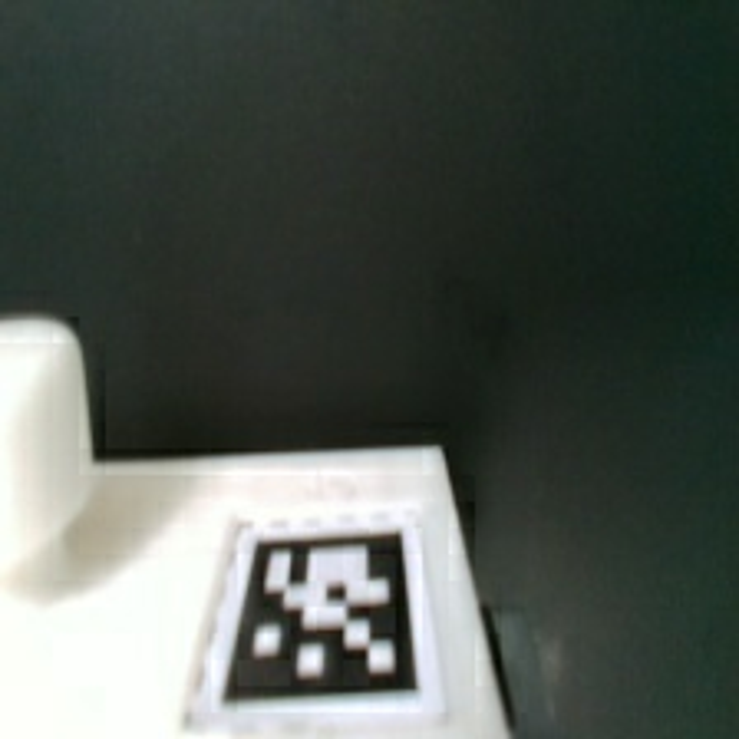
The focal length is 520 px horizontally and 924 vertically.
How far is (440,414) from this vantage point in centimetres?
9.6

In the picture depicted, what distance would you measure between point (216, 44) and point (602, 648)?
96 millimetres

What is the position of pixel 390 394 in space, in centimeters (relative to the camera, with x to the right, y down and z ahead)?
(0.3, 0.3, 9.5)

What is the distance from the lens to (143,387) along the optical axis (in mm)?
94

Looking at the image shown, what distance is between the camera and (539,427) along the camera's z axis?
97 mm

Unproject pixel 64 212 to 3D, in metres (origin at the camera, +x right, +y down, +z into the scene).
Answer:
(-0.053, -0.014, 0.089)

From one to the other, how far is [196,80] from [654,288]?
82 millimetres

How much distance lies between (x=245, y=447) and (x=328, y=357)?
0.059 feet

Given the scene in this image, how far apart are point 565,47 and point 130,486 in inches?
3.18

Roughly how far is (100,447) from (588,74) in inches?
3.69

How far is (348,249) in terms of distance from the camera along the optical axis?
9.1 centimetres

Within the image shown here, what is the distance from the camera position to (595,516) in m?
0.10

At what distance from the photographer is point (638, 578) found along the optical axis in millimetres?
102

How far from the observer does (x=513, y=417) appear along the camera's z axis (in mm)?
97

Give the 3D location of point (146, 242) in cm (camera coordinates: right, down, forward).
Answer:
(-3.9, -1.2, 9.0)

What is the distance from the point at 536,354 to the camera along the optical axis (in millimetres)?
95

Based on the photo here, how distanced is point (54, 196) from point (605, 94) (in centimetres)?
9.4

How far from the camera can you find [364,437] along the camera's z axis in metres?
0.10
